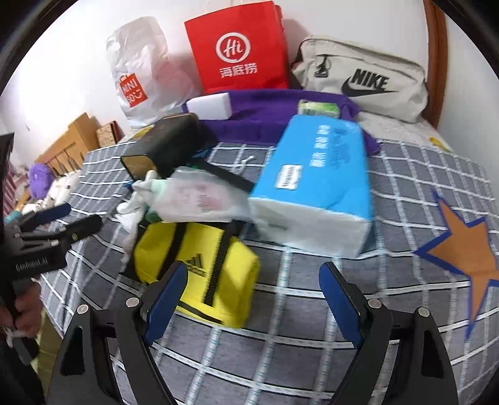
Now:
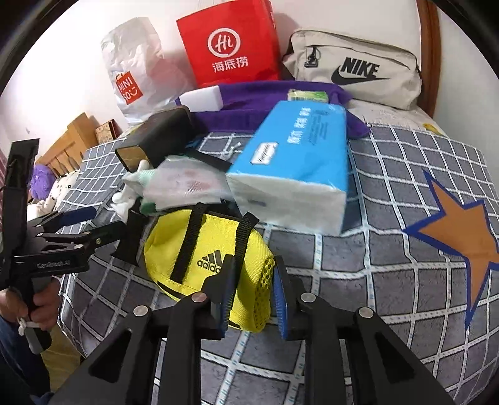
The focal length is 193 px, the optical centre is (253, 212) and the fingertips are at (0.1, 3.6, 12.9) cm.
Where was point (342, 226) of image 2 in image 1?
[360, 250]
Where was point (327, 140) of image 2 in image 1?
[348, 164]
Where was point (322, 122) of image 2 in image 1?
[342, 143]
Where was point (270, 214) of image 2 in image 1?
[290, 238]
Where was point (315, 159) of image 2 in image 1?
[339, 186]
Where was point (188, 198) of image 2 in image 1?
[199, 213]
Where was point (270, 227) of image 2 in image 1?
[289, 249]
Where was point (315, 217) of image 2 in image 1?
[335, 242]
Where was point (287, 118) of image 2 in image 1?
[305, 136]
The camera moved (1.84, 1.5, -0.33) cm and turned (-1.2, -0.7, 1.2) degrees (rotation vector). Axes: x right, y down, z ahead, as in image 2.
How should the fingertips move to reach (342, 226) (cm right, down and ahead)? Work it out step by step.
Same point in image 1: (360, 250)
Lens distortion: too large to triangulate
Depth ≈ 13.8 cm
Right of the camera ≈ 6.9 cm
Down from the camera ≈ 1.1 cm
Offset = (right, down, depth) − fingertips = (6.9, 1.1, 13.8) − (0.1, 3.6, 12.9) = (6.8, -2.5, 0.9) cm
Between the fingers? no
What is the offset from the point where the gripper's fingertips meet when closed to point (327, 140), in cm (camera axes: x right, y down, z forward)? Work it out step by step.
Same point in image 1: (348, 164)
Lens distortion: too large to triangulate
Depth ≈ 13.9 cm
Right of the camera ≈ 5.9 cm
Down from the camera ≈ -5.7 cm
Offset = (right, down, depth) − fingertips = (5.9, -5.7, 13.9) − (0.1, 3.6, 12.9) = (5.8, -9.3, 1.0) cm
Between the fingers? no
